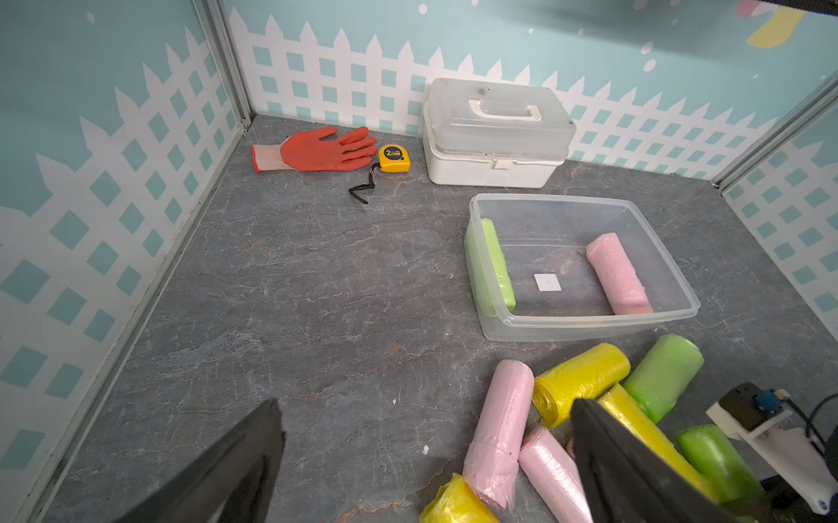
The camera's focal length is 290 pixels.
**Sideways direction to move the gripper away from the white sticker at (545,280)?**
Left

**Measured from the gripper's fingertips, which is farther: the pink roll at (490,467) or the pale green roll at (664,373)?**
The pale green roll

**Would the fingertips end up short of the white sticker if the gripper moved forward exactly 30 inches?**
No

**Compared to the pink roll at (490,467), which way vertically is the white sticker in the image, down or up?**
Up

